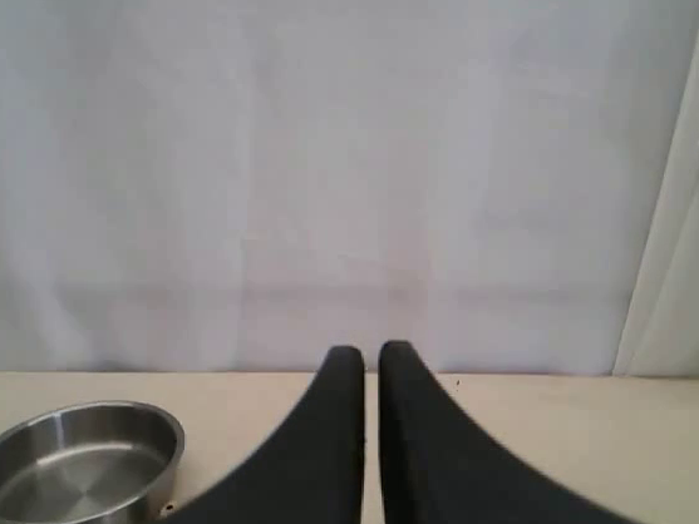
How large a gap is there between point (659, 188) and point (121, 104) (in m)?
0.608

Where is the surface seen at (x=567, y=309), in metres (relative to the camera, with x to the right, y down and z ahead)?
(0.265, 0.057, 0.758)

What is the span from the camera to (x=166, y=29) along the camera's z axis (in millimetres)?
647

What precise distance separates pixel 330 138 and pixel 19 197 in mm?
363

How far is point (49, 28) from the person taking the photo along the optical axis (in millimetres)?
647

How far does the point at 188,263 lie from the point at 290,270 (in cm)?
12.1

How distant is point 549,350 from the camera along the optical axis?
2.552 feet

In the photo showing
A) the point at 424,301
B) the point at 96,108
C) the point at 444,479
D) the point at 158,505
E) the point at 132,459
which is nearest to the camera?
the point at 444,479

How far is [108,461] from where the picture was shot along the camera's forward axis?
610 mm

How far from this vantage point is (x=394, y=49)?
654mm

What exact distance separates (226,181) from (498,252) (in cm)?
32.9

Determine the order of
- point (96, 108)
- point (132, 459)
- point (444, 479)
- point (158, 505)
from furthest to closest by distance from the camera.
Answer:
point (96, 108)
point (132, 459)
point (158, 505)
point (444, 479)

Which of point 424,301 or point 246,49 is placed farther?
point 424,301

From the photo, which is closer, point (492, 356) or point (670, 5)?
point (670, 5)

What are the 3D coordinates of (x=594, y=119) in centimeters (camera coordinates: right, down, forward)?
(26.9, -15.7, 68.1)

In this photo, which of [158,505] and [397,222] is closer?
[158,505]

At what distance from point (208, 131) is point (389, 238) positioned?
23.9cm

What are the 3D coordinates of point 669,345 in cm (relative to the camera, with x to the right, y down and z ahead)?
(39.1, 10.2, 76.8)

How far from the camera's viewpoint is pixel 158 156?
27.25 inches

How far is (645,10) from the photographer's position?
2.112 feet

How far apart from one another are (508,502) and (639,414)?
0.728 meters

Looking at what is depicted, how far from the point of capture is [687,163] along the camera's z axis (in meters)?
0.689

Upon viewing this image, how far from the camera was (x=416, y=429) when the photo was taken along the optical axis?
83mm
